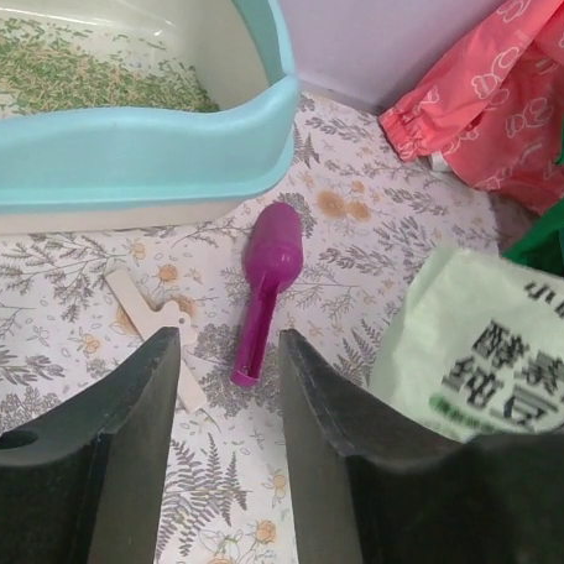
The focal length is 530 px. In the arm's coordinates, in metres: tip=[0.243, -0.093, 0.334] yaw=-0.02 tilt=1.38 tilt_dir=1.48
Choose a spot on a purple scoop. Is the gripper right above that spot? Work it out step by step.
Purple scoop: pixel (272, 257)
Where the gripper would land: (83, 481)
Error right in the image ≈ 0.153 m
Error up in the image ≈ 0.216 m
Image right, in the arm's axes = (cos(yaw), sin(yaw)) = (cos(-0.02), sin(-0.02)) = (1.000, -0.020)
Image up, in the arm's axes = (-sin(yaw), cos(yaw)) = (0.020, 1.000)
Move = error right × image right + error up × image up = 0.153 × (1.000, -0.020) + 0.216 × (0.020, 1.000) = (0.157, 0.213) m
Goal = tip + move = (0.243, -0.093) + (0.157, 0.213) = (0.400, 0.120) m
Distance to move = √(0.157² + 0.213²) = 0.265 m
Lined up (within 0.02 m)? 0.265 ≥ 0.02, so no
